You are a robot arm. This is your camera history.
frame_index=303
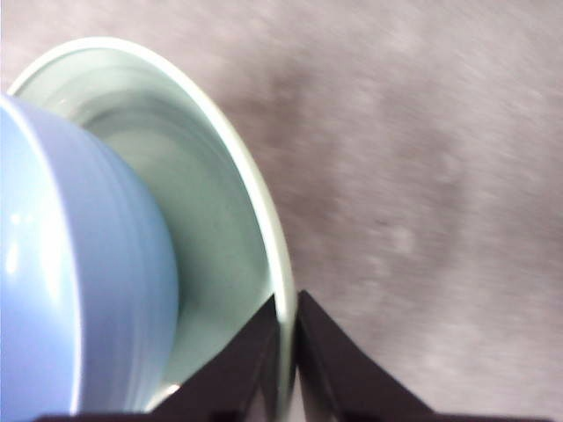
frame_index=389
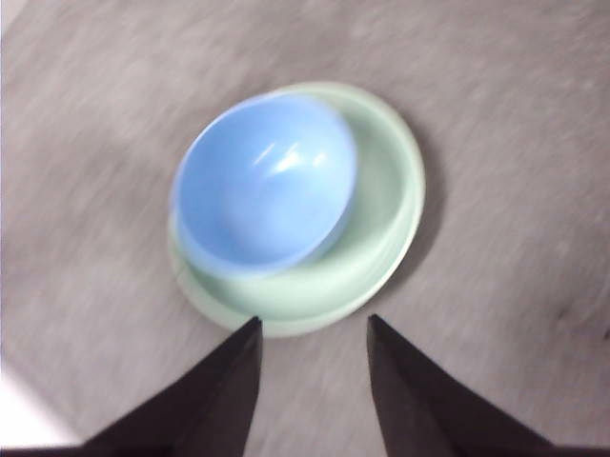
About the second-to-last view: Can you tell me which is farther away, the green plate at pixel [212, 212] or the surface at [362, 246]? surface at [362, 246]
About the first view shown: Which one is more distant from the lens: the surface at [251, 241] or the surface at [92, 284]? surface at [251, 241]
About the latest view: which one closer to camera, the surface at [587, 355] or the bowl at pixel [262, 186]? surface at [587, 355]
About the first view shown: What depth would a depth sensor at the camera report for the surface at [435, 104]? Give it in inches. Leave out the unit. 8
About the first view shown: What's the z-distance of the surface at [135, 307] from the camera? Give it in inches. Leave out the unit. 4
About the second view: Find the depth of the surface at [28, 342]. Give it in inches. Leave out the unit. 15
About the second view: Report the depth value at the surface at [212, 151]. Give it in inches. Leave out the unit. 13
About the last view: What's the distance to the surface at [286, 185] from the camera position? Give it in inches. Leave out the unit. 13
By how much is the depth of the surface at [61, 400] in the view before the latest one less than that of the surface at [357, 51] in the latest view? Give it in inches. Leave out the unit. 9
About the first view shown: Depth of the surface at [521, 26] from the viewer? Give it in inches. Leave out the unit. 8
